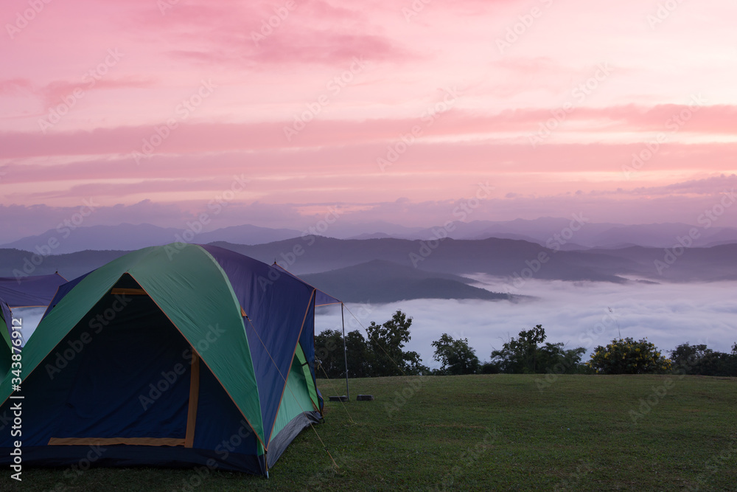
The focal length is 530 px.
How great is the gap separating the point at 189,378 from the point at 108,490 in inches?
62.4

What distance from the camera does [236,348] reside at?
6.93m

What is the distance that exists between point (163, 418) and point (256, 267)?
257cm

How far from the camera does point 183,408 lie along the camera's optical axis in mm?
7062

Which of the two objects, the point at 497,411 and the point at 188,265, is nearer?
the point at 188,265

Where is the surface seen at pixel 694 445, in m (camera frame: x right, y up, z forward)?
(4.79, -2.92, 7.75)

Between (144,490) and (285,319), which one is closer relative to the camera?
(144,490)

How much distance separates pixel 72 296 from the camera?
733 cm

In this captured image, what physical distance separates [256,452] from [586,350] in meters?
24.6

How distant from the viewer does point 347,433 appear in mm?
8578

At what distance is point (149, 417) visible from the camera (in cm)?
705

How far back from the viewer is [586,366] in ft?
62.1

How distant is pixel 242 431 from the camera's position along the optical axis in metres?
6.75

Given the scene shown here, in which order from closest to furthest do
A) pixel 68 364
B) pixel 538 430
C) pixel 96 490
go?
pixel 96 490 → pixel 68 364 → pixel 538 430

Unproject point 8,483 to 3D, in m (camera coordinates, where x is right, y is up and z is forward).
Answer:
(-4.22, -2.78, 6.18)

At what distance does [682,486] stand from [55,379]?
26.2ft

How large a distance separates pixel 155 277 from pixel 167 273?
0.77ft

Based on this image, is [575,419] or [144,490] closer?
[144,490]

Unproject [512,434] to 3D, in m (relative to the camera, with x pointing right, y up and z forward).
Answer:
(2.33, -3.04, 8.54)

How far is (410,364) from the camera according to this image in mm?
24938

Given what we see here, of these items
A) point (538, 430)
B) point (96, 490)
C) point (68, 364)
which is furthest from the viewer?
point (538, 430)

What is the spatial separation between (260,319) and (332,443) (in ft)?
7.31

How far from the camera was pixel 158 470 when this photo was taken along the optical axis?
263 inches
